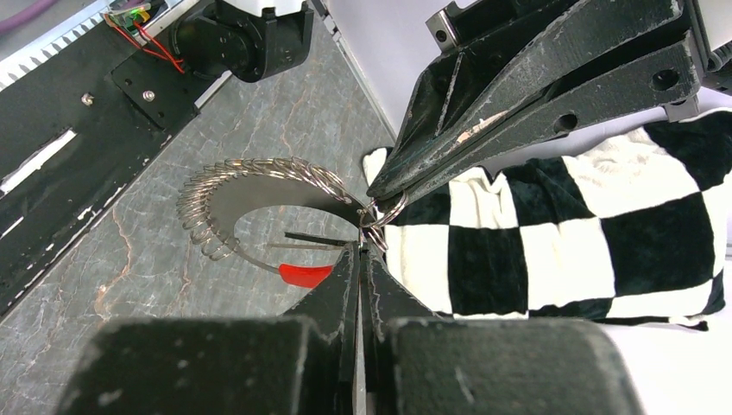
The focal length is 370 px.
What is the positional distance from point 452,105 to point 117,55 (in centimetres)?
34.8

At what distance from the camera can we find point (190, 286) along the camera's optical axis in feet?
1.363

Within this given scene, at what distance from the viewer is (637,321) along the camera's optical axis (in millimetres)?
711

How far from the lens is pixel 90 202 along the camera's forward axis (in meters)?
0.340

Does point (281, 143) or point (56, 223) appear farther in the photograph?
point (281, 143)

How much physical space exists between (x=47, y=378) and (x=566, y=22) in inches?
17.34

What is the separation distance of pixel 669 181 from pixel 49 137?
77.9 cm

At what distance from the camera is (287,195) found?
17.0 cm

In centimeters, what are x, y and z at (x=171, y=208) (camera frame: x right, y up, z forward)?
(-20.7, 0.0, 40.0)

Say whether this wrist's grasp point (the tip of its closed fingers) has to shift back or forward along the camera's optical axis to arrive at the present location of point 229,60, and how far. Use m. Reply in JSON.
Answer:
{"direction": "forward", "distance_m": 0.195}

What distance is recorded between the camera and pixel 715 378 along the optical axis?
62.8cm

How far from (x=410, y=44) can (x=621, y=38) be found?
566 mm

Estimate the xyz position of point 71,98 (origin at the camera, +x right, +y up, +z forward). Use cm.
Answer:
(-25.8, 9.6, 32.5)

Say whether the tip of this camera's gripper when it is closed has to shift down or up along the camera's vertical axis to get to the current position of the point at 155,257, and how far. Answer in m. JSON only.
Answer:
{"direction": "down", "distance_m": 0.034}

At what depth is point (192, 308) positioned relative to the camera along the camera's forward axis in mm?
418

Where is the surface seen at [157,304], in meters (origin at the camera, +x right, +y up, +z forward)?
(-0.216, -0.100, 0.387)

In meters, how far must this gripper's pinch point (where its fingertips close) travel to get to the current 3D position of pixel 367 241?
0.006

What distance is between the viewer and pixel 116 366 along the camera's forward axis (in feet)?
0.103

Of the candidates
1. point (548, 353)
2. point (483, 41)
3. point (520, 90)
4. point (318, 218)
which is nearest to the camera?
point (548, 353)

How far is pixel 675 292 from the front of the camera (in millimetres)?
611

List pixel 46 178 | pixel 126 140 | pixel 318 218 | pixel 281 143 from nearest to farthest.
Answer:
1. pixel 46 178
2. pixel 126 140
3. pixel 281 143
4. pixel 318 218

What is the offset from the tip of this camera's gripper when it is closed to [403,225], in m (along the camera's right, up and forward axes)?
(0.074, -0.013, 0.535)

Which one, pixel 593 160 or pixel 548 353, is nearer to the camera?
pixel 548 353

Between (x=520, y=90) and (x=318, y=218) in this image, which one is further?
(x=318, y=218)

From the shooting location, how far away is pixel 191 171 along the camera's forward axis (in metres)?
0.417

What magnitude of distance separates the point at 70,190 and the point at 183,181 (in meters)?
0.103

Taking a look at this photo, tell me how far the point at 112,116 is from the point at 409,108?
0.314 metres
